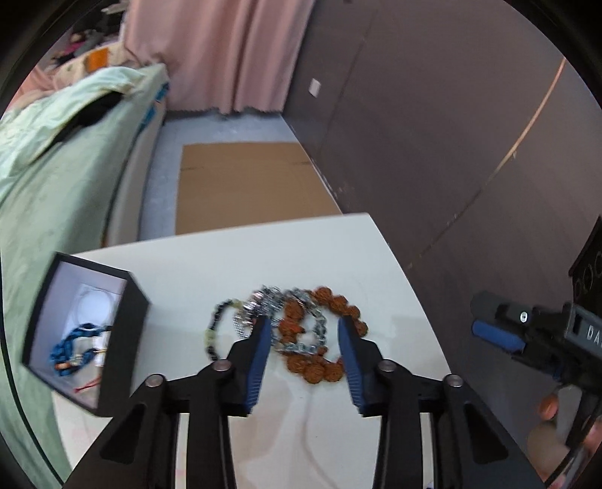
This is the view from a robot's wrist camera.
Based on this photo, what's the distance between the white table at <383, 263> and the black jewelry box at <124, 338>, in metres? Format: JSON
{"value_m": 0.285}
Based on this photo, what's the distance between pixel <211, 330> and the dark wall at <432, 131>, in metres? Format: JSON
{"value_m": 0.679}
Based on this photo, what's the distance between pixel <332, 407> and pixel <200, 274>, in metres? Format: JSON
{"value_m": 0.178}
